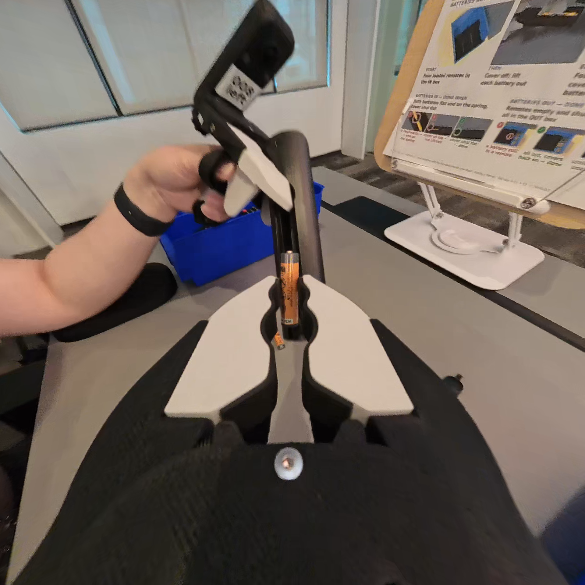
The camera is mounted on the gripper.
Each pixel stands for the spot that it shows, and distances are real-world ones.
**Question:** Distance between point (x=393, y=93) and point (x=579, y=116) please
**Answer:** Around 24.5 cm

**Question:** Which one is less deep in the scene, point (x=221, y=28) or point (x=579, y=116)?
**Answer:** Point (x=579, y=116)

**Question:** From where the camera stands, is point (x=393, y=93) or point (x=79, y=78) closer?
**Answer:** Point (x=393, y=93)

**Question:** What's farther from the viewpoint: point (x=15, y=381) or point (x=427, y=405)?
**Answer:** Point (x=15, y=381)

